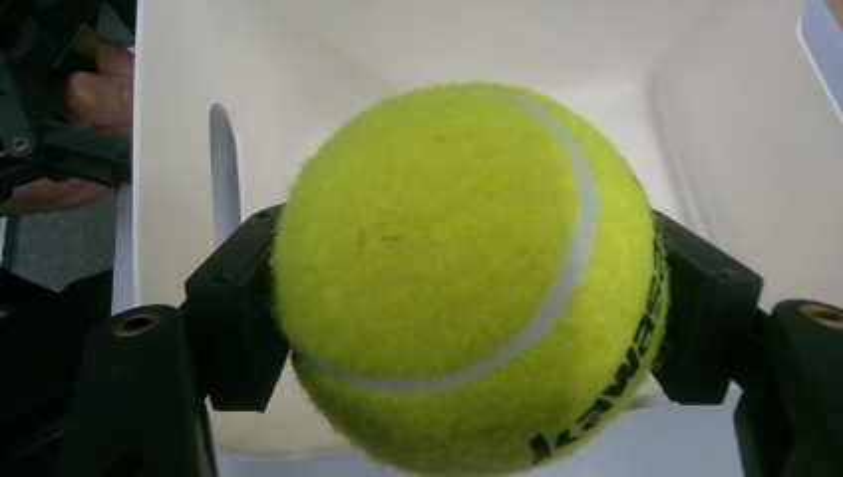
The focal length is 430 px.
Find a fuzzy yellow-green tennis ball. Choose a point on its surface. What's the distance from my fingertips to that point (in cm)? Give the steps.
Where the fingertips would meet: at (455, 263), depth ≈ 11.2 cm
Fuzzy yellow-green tennis ball: at (462, 273), depth ≈ 6.2 cm
Ahead = object depth − fingertip depth = 6.2 − 11.2 = -5.0 cm
Right of the fingertips ≈ -0.3 cm
Down from the fingertips ≈ -0.2 cm
Straight-line distance = √(ahead² + right² + down²) = √((-5.0)² + (-0.3)² + (-0.2)²) = 5.0 cm
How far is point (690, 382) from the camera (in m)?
0.078
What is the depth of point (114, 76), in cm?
20.2
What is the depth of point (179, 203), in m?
0.135
